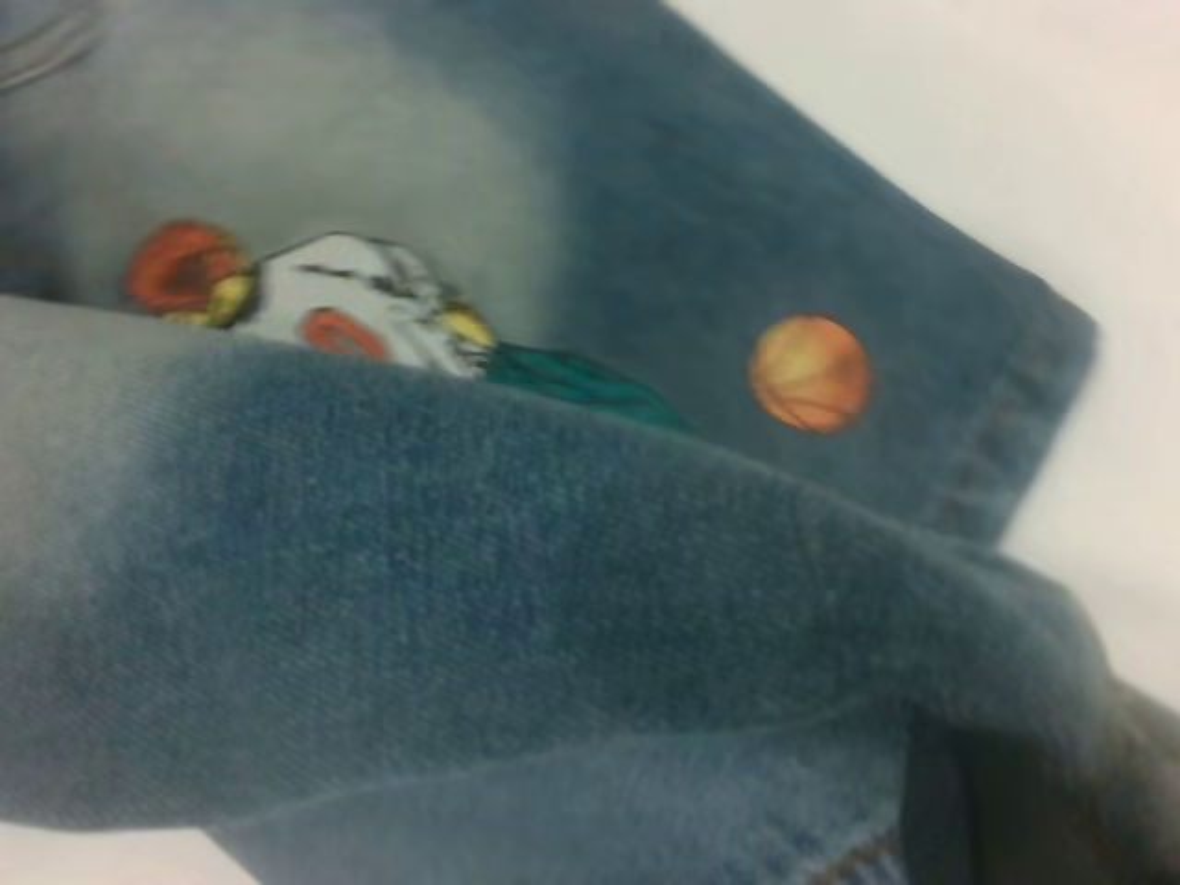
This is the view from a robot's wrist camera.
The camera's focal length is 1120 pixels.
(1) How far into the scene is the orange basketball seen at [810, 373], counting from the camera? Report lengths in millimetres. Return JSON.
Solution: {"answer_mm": 288}
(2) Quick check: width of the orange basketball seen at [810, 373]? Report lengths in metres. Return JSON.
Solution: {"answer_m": 0.031}
